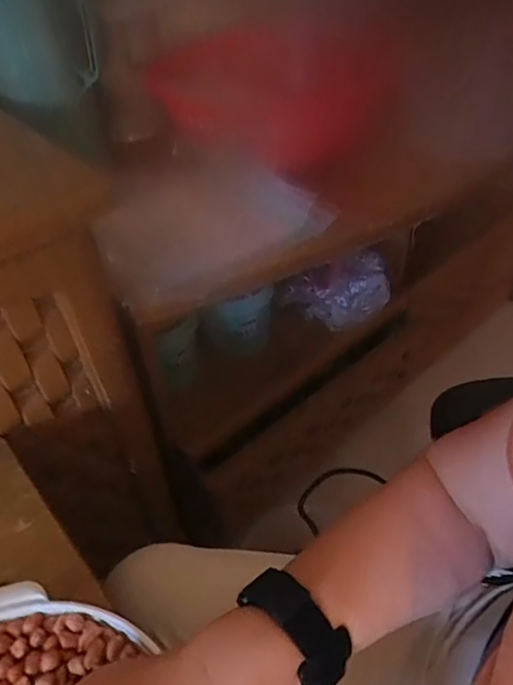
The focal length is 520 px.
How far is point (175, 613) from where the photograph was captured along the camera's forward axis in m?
0.42

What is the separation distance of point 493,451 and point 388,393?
73.4 cm

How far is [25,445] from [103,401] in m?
0.09

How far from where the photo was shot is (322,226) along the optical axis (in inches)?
25.84

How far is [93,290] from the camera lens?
48.7cm

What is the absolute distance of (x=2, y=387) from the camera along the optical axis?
1.557ft

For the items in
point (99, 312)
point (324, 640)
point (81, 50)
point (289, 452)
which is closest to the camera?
point (324, 640)

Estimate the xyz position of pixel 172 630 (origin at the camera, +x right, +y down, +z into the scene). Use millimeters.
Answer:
(-67, 228, 413)

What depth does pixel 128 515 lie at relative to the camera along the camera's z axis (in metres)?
0.73

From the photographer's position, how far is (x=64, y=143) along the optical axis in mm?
678

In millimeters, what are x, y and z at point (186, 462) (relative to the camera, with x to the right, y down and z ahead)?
(-99, 168, 734)

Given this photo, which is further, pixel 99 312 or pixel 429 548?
pixel 99 312

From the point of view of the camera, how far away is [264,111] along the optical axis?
607 millimetres

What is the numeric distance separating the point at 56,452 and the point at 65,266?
0.22 metres

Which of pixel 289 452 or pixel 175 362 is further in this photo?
pixel 289 452

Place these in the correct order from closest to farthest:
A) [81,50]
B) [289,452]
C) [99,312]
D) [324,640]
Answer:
[324,640], [99,312], [81,50], [289,452]

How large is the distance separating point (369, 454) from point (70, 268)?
728mm

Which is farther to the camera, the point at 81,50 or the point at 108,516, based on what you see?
the point at 108,516

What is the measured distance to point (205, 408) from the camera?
79.2 centimetres

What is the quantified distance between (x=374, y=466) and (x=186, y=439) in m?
0.45

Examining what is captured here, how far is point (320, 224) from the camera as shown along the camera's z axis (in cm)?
65.4

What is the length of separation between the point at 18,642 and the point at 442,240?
1029 millimetres

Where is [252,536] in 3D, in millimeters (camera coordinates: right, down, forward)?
(-6, 301, 810)
